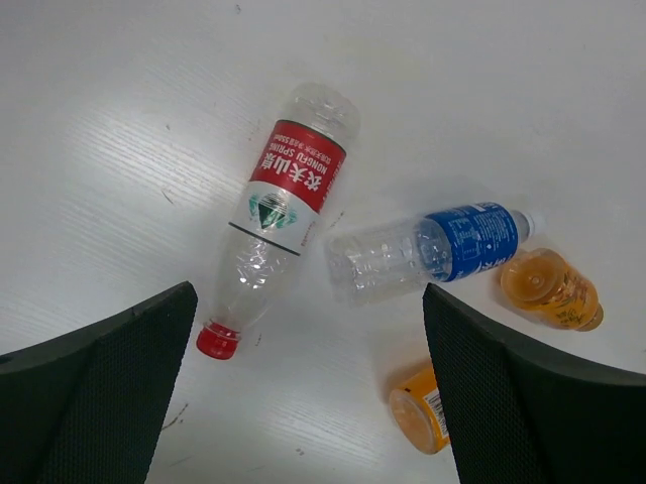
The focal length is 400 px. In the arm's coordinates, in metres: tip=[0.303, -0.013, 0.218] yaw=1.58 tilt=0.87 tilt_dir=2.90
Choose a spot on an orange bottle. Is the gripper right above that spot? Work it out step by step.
Orange bottle: pixel (539, 282)
Spot straight below the gripper: (258, 258)
Error right in the image ≈ 0.258 m
Error up in the image ≈ -0.026 m
Image right, in the arm's axes = (cos(yaw), sin(yaw)) = (cos(1.58), sin(1.58)) = (-0.009, 1.000)
Image up, in the arm's axes = (-sin(yaw), cos(yaw)) = (-1.000, -0.009)
Move = error right * image right + error up * image up = 0.258 * (-0.009, 1.000) + (-0.026) * (-1.000, -0.009) = (0.024, 0.258) m
Target = tip + move = (0.303, -0.013) + (0.024, 0.258) = (0.327, 0.245) m
Distance to move = sqrt(0.024^2 + 0.258^2) = 0.259 m
Lined up (within 0.02 m)? 0.259 >= 0.02, so no
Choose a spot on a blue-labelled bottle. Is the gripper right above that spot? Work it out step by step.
Blue-labelled bottle: pixel (382, 262)
Spot straight below the gripper: (258, 258)
Error right in the image ≈ 0.124 m
Error up in the image ≈ -0.010 m
Image right, in the arm's axes = (cos(yaw), sin(yaw)) = (cos(1.58), sin(1.58)) = (-0.009, 1.000)
Image up, in the arm's axes = (-sin(yaw), cos(yaw)) = (-1.000, -0.009)
Move = error right * image right + error up * image up = 0.124 * (-0.009, 1.000) + (-0.010) * (-1.000, -0.009) = (0.009, 0.124) m
Target = tip + move = (0.303, -0.013) + (0.009, 0.124) = (0.312, 0.111) m
Distance to move = sqrt(0.009^2 + 0.124^2) = 0.124 m
Lined up (within 0.02 m)? 0.124 >= 0.02, so no
